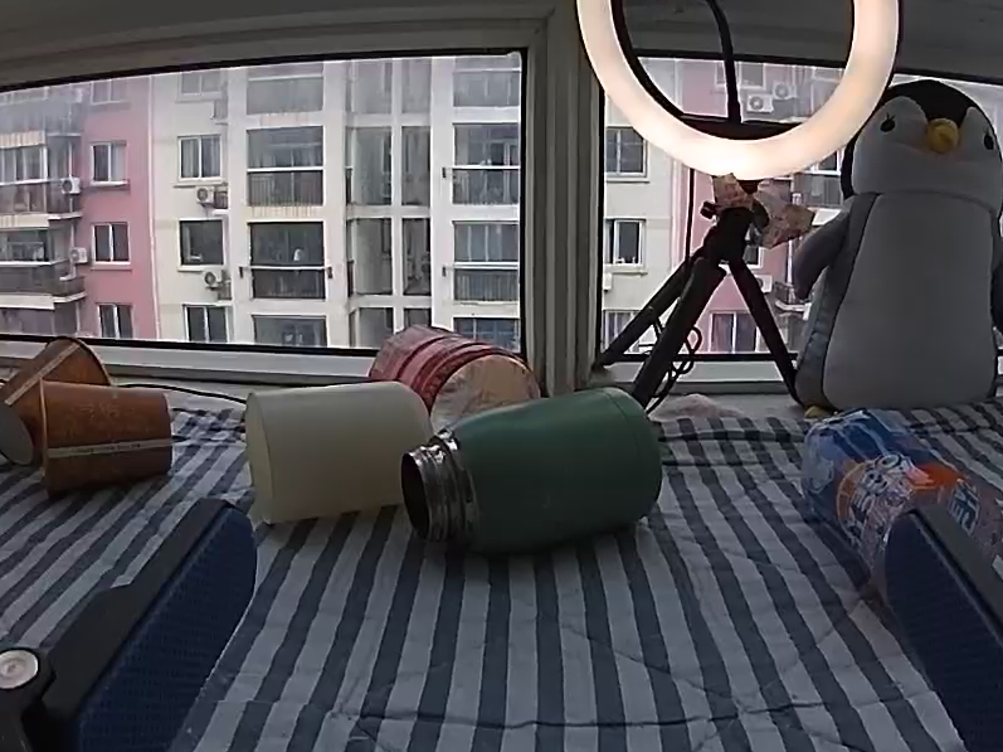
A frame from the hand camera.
1. Roughly how long would you say the green flask is? I need it in mm.
136 millimetres
2. distance from camera to the tripod? I need it in mm.
594 millimetres
3. For a two-finger grasp, how wide is the green flask? I need it in mm.
74 millimetres
